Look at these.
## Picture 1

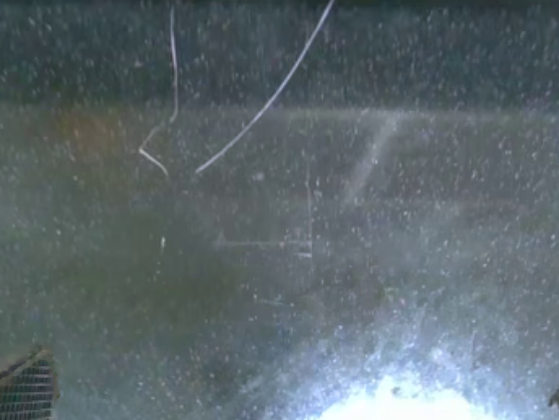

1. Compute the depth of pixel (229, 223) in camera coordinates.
32.0 cm
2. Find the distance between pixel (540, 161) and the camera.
33.6 cm
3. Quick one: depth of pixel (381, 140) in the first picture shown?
33.7 cm
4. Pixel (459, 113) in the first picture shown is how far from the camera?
34.3 cm
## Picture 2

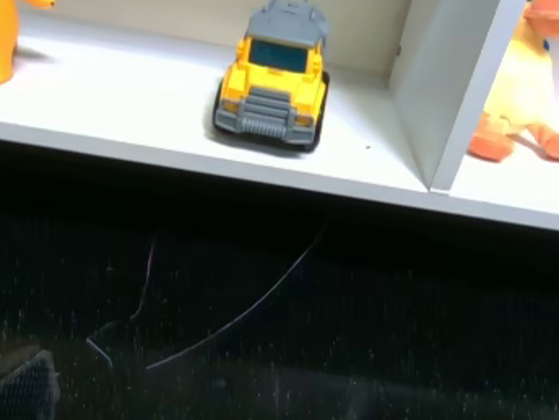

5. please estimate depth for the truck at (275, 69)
29.1 cm
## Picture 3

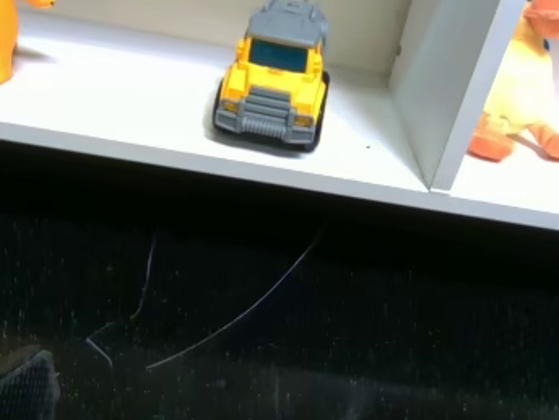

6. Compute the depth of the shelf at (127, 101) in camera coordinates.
33.2 cm
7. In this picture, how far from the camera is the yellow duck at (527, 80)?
35.5 cm
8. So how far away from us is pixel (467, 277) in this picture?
39.3 cm
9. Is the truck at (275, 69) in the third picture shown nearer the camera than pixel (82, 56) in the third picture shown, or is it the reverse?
the truck at (275, 69) in the third picture shown
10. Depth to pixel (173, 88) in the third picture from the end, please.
34.2 cm
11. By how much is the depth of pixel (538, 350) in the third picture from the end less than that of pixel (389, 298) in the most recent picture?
5.4 cm
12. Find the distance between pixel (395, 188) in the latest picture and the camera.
29.9 cm
